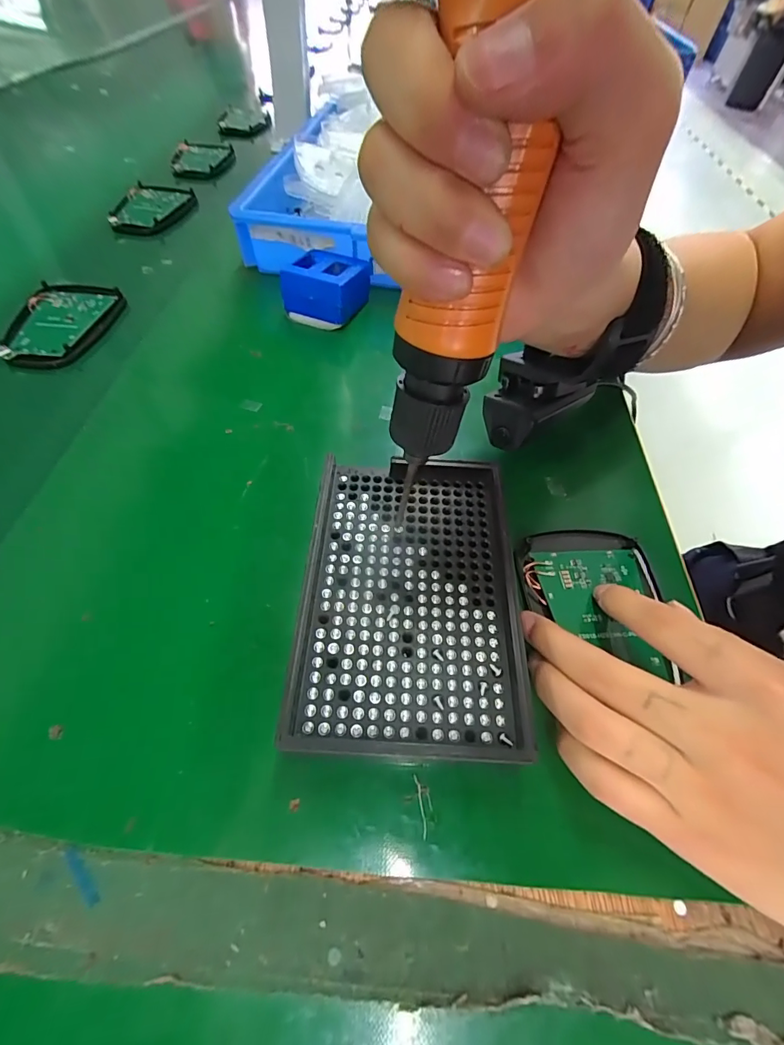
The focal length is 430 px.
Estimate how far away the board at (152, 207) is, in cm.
42.3
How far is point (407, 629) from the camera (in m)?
0.190
